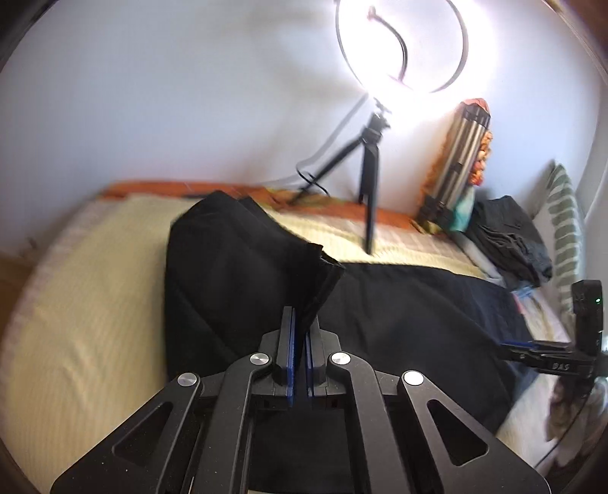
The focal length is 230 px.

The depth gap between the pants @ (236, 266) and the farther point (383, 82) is 7.8 centimeters.
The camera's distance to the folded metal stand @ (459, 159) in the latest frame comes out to 36.3 centimeters.
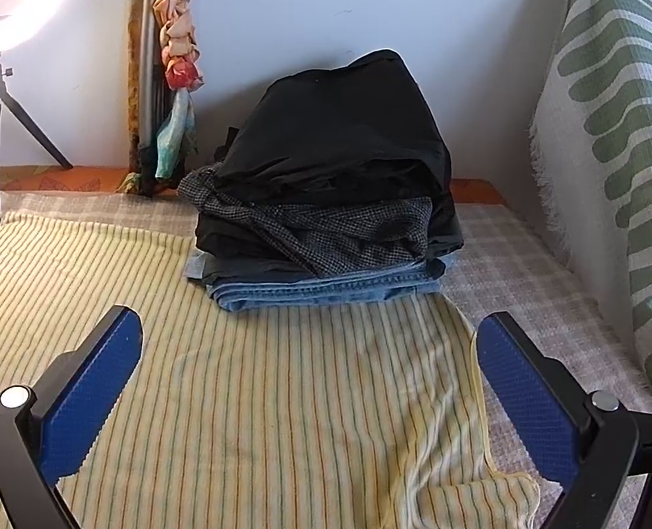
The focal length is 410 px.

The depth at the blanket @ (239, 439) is 26.9 centimeters.
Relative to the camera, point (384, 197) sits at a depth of 33.0 centimeters.
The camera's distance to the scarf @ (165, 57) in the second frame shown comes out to 38.2 centimeters.
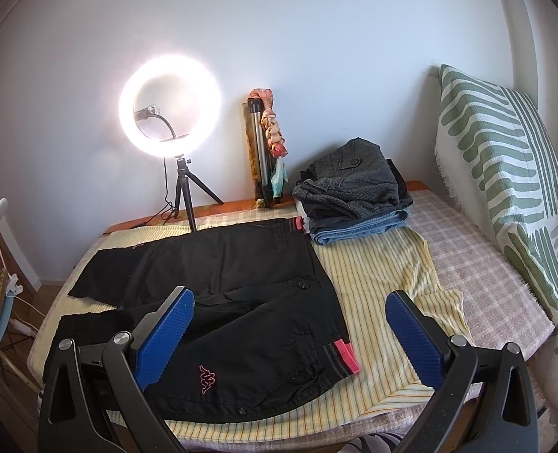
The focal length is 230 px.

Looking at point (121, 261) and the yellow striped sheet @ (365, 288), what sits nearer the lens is the yellow striped sheet @ (365, 288).
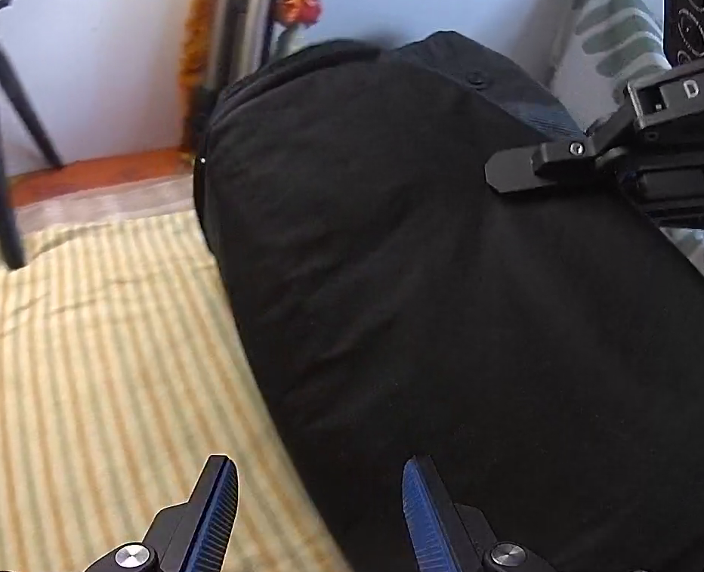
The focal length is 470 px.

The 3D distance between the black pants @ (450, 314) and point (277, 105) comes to 12.4 centimeters.
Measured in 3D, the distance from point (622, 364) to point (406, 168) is 11.1 centimeters.
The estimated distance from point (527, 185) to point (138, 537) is 19.6 centimeters.
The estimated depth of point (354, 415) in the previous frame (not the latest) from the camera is 19.4 centimeters.
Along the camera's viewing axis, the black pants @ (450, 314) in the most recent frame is 16.3 centimeters out.
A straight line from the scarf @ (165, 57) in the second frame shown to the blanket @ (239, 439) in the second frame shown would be 38.6 centimeters long.
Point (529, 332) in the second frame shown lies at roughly 38.3 centimeters from the camera.
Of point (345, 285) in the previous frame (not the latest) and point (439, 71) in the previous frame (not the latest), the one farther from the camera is point (439, 71) in the previous frame (not the latest).
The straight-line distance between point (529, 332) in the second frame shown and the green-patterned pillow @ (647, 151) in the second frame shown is 26.4 centimeters.
